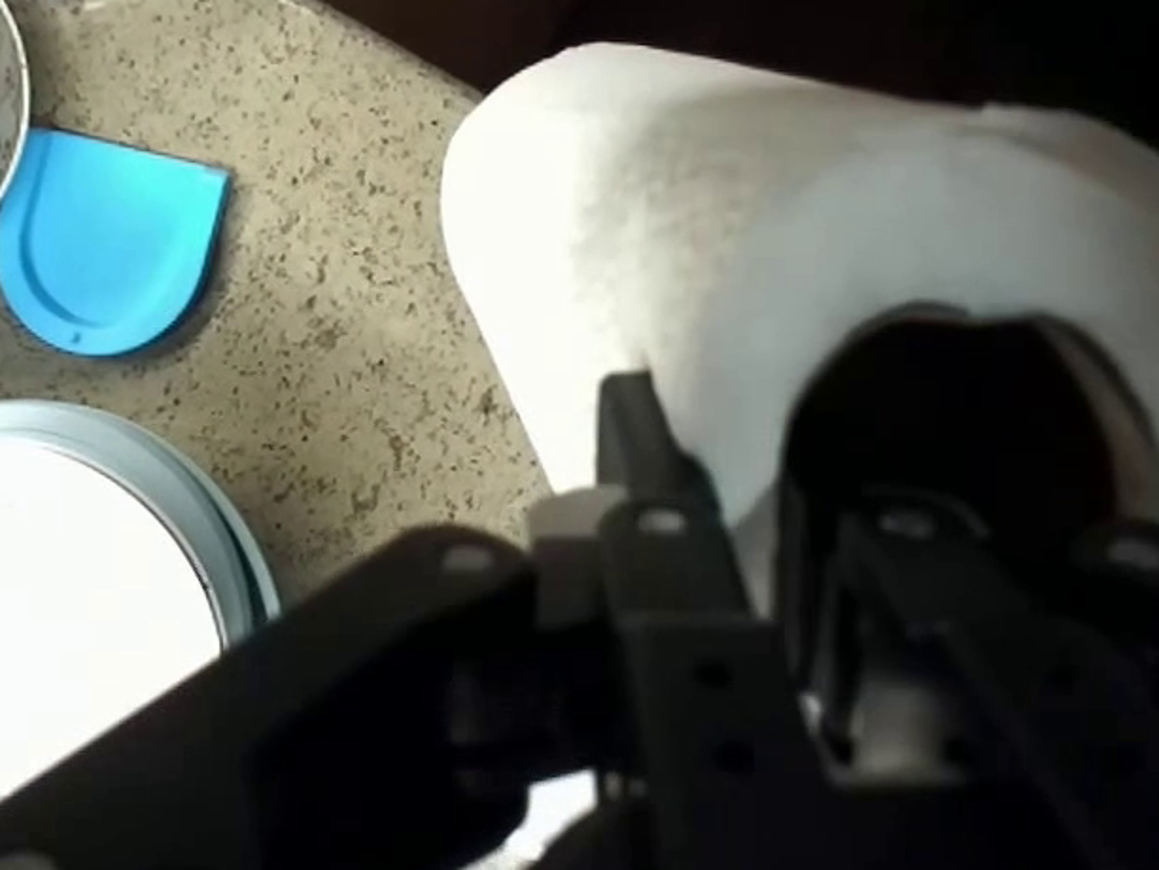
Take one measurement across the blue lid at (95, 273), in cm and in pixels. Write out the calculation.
Physical size ≈ 10.2 cm
Edge pixels: (77, 352), (126, 148)
Apparent size = √((126 − 77)² + (352 − 148)²) = 210 px
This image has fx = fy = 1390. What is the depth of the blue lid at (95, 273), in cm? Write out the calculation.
Depth = focal length × physical size ÷ apparent size = 1390 × 10.2 ÷ 210 = 67.5 cm
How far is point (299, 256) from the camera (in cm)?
66.0
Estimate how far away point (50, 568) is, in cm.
52.8
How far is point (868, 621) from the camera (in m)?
0.123
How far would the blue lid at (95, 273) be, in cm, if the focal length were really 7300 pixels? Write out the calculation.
Depth = focal length × physical size ÷ apparent size = 7300 × 10.2 ÷ 210 = 354.6 cm
